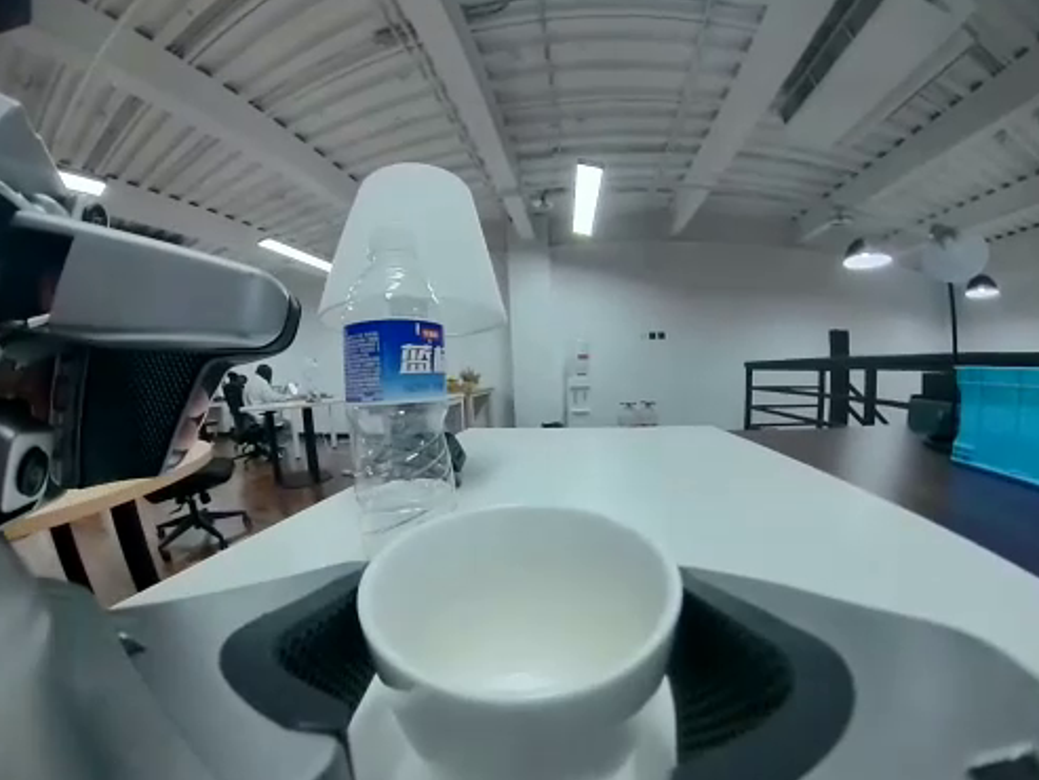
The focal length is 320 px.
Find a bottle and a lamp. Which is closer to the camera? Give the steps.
Bottle: at (393, 332), depth ~ 15.9 cm
Lamp: at (422, 201), depth ~ 28.3 cm
Comparison: 15.9 < 28.3
Answer: bottle
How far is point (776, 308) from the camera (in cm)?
330.0
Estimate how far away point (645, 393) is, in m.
3.71
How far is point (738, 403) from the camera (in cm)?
354.1
